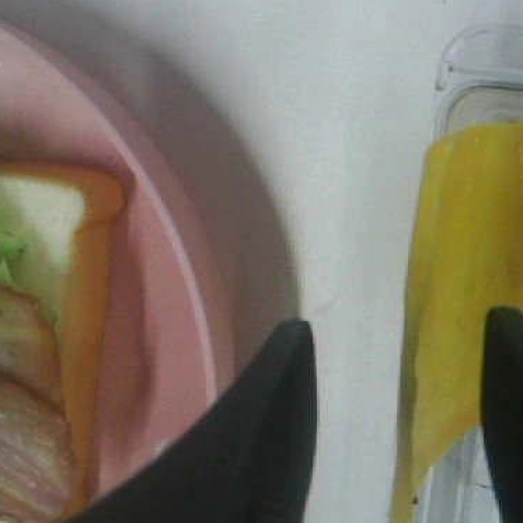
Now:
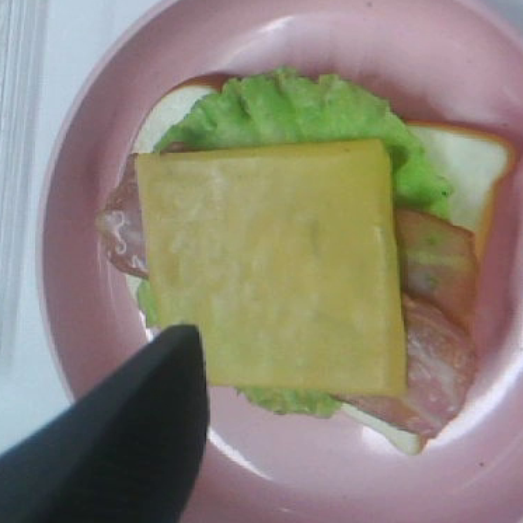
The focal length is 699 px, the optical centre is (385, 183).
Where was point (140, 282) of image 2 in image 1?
out of view
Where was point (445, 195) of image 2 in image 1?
[21, 252]
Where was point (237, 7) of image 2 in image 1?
out of view
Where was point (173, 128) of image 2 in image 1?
out of view
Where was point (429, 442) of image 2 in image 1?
hidden
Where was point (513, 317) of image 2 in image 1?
[153, 372]
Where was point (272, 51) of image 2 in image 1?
out of view
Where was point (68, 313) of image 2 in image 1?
out of view
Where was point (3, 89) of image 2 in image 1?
out of view
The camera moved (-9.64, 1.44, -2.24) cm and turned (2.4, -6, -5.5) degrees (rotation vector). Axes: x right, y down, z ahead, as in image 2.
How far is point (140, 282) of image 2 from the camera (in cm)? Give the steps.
In image 1: out of view, so can't triangulate
Estimated depth ≈ 24.8 cm
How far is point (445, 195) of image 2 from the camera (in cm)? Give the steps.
In image 1: (21, 252)
Lens distortion: small
With the camera's turn undone = (21, 252) rotated by (-2.4, 6, 5.5) degrees = (102, 247)
Disparity in x = 102 - 445 = -343 px
Pixels from centre = 102 - 385 = -283 px
Depth = (focal length * move right - pixels from centre * move ahead) / disparity = (699 * (-9.64) - (-283) * (-2.24)) / (-343) = (-6738.36 - 633.92) / (-343) = -7372.28 / (-343) = 21.5 cm
